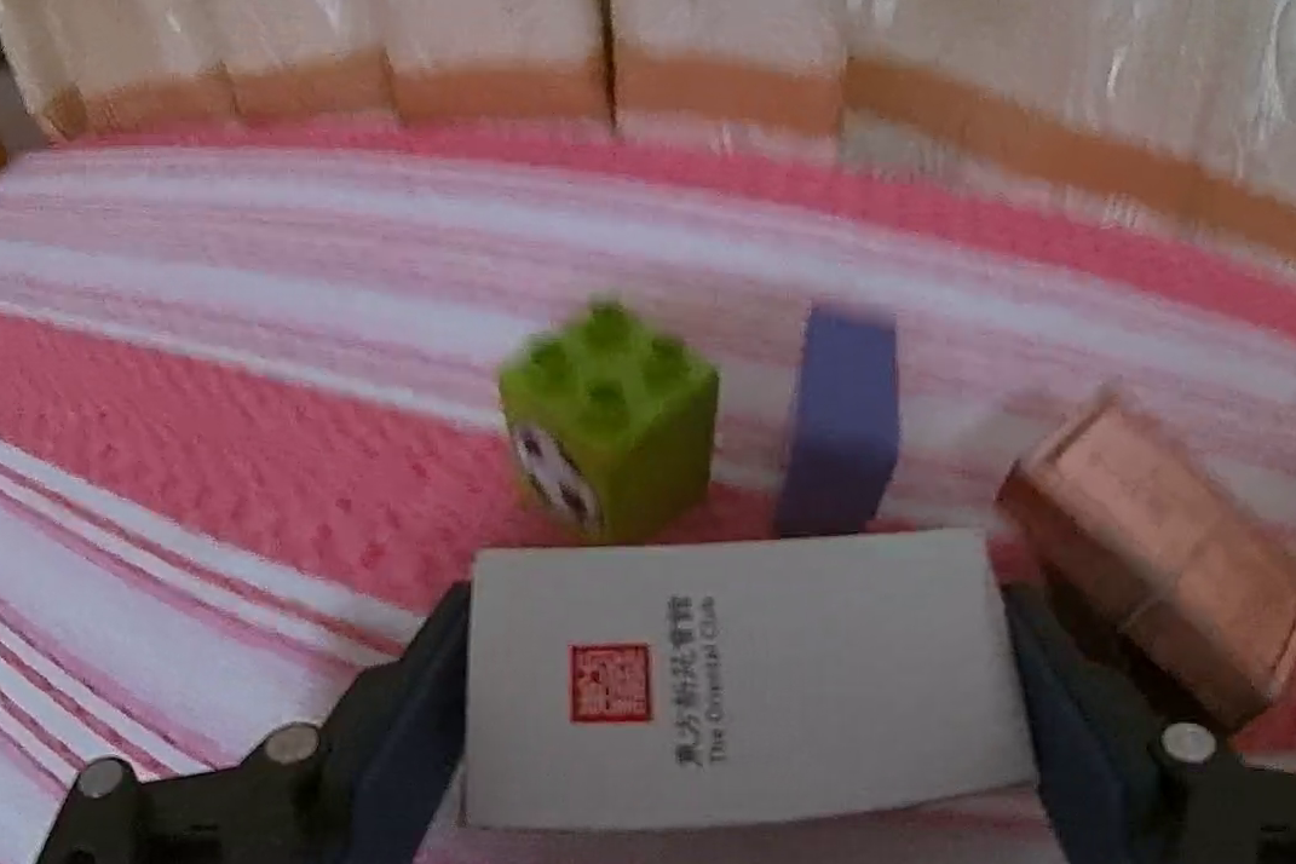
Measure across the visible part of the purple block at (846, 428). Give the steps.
True span ≈ 2.0 cm
Endpoints: (793, 420), (898, 437)
Span in pixels = √((898 − 793)² + (437 − 420)²) = 106 px
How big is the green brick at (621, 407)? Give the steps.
True span ≈ 4.4 cm
Endpoints: (547, 506), (674, 338)
Span in pixels = √((674 − 547)² + (506 − 338)²) = 211 px
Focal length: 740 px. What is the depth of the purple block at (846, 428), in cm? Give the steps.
Depth = focal length × true span ÷ span in pixels = 740 × 2.0 ÷ 106 = 14.0 cm
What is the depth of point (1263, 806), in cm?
6.0
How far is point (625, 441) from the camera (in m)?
0.129
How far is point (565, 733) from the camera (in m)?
0.087
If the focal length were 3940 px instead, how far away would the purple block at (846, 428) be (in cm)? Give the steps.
Depth = focal length × true span ÷ span in pixels = 3940 × 2.0 ÷ 106 = 74.3 cm
